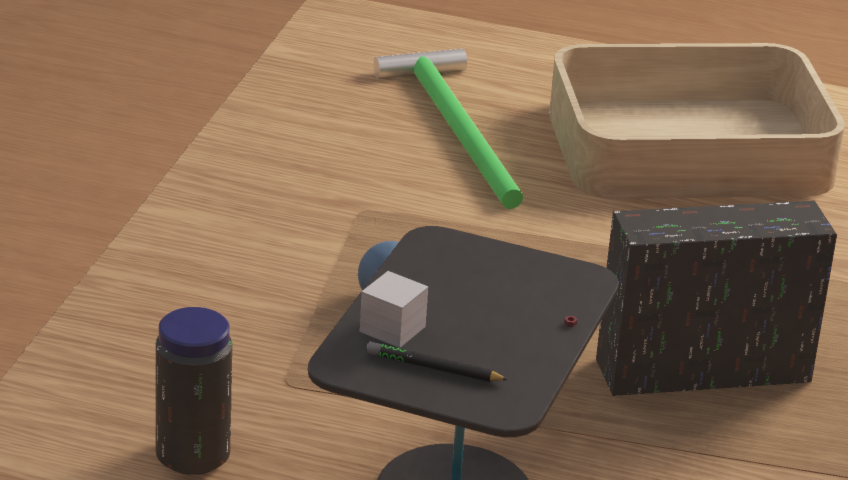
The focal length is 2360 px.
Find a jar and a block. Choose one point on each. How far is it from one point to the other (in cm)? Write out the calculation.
Jar: pixel (193, 390), depth: about 209.2 cm
Block: pixel (393, 309), depth: about 198.8 cm
Gap in the image plane: about 19.3 cm
Depth gap = 209.2 - 198.8 = 10.4 cm
Total distance = sqrt(gap in the image plane^2 + depth gap^2) = sqrt(19.3^2 + 10.4^2) = 21.9 cm
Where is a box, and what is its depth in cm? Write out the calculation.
Pixel: (715, 297)
Opposite edges: (711, 206), (721, 387)
Apparent size = sqrt((721 - 711)^2 + (387 - 206)^2) = 181 px
True size: about 18.3 cm
Distance = focal length * true size / apparent size = 2360 * 18.3 / 181 = 238.6 cm
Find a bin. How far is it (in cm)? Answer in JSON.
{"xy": [694, 106], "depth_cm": 281.1}
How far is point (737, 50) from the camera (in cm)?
279.5
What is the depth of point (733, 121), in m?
2.784
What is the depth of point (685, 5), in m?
4.697
